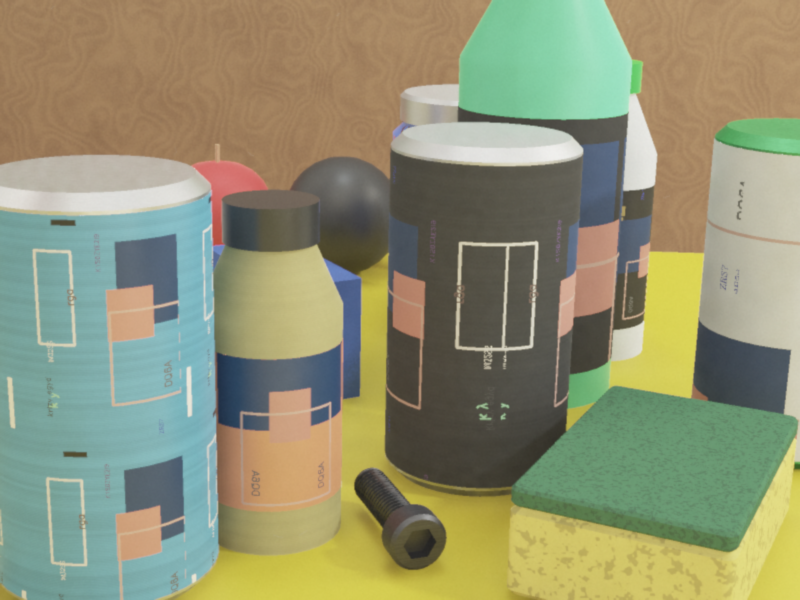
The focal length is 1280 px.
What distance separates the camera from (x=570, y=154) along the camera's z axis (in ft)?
1.39

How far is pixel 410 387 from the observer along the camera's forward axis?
17.35 inches

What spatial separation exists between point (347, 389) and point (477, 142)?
15.1 cm

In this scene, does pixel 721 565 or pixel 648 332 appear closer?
pixel 721 565

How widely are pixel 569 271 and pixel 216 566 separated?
0.15 meters

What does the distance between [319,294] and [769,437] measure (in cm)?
15.2

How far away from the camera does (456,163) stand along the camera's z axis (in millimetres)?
410

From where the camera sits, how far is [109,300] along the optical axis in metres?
0.33

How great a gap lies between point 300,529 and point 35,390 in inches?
3.98

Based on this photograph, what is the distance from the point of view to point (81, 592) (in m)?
0.35

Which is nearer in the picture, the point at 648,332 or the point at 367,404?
the point at 367,404

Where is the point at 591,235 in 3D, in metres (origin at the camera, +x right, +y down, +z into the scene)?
(0.077, -0.026, 0.512)

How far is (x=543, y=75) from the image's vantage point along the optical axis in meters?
0.49

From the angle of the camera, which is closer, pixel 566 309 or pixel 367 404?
pixel 566 309

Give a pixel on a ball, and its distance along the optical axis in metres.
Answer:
(349, 210), 0.691 metres

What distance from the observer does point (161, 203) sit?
0.34 meters

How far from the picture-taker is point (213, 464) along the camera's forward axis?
0.38 metres

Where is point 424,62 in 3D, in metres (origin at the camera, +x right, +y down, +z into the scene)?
(0.020, -0.190, 1.022)

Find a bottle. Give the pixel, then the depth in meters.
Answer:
(276, 377), 0.383 meters
